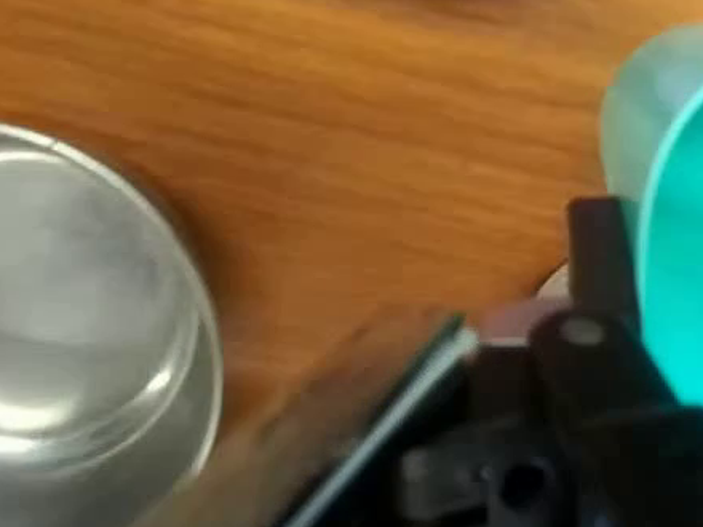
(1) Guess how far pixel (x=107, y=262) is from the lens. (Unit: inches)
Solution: ~14 in
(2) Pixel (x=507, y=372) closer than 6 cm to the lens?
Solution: Nope
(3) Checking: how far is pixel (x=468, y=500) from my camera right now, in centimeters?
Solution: ~12 cm
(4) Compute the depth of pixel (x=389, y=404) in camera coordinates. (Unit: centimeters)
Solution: ~11 cm
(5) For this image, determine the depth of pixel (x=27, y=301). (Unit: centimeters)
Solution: ~36 cm
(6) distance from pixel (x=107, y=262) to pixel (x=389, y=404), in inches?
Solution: ~10 in
